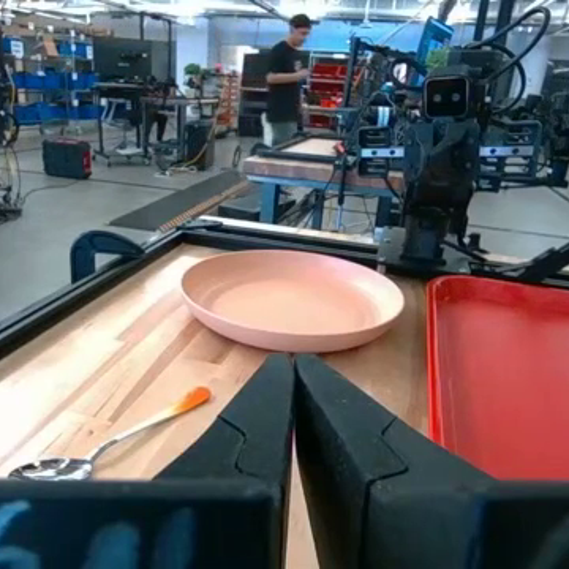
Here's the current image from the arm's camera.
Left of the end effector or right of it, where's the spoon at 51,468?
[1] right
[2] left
2
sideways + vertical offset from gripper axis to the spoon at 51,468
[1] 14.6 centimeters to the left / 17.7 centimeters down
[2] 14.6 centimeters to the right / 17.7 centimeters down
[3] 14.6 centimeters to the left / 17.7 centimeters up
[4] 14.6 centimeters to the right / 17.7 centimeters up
1
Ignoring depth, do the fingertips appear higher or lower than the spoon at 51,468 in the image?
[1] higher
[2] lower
1
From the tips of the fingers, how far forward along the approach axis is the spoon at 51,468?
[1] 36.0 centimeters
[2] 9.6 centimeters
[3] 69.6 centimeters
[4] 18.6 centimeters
4
